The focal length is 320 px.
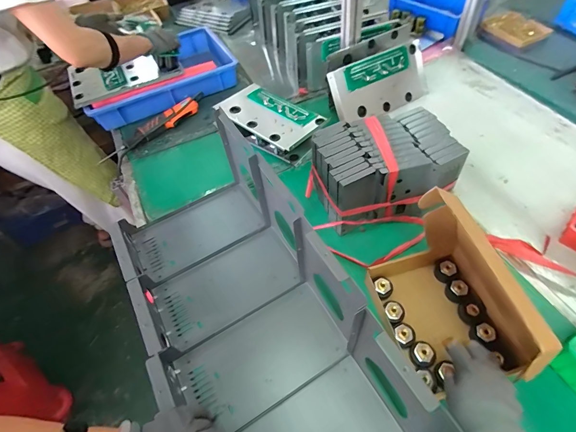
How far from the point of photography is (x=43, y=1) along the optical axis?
0.613 meters

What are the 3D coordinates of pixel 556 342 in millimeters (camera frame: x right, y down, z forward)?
(270, 127, 312)

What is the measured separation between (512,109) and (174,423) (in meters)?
1.038

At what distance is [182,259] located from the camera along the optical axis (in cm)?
65.9

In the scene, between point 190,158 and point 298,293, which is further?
point 190,158

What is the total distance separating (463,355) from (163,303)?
0.508 m

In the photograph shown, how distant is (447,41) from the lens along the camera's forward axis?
1.045 metres

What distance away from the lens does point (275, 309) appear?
0.586m

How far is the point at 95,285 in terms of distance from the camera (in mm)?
1497

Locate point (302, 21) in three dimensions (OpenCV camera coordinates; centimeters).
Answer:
(4.5, -55.9, 93.0)

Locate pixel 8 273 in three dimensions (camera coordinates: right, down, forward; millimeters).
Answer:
(-1260, 262, 1536)

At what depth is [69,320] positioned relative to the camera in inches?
56.74

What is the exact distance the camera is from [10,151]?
32.93 inches

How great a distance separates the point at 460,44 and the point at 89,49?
3.467 feet

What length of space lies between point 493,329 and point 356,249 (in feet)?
0.939

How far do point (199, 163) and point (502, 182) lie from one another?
2.420ft

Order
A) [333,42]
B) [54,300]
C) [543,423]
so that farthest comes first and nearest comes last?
[54,300], [333,42], [543,423]

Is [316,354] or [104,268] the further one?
[104,268]

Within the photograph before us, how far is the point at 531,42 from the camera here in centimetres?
98.3

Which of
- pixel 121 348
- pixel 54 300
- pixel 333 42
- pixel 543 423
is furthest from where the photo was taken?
pixel 54 300

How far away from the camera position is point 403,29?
34.53 inches

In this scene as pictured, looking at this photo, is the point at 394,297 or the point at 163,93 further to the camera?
the point at 163,93

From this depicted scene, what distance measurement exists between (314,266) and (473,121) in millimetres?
646
